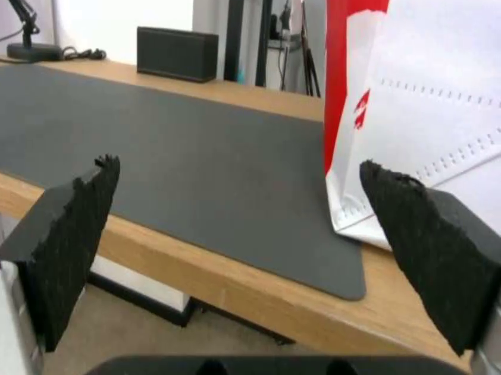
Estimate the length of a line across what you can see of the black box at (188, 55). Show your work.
Actual span ≈ 22.4 cm
Endpoints: (137, 49), (217, 59)
Apparent span = √((217 - 137)² + (59 - 49)²) = 81 px
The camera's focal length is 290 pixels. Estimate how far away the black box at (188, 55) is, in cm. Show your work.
Distance from the camera = focal length · actual span / apparent span = 290 · 22.4 / 81 = 80.2 cm
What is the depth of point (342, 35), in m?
0.23
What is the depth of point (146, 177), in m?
0.33
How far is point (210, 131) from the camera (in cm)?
47.5
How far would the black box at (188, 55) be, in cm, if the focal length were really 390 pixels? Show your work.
Distance from the camera = focal length · actual span / apparent span = 390 · 22.4 / 81 = 107.9 cm
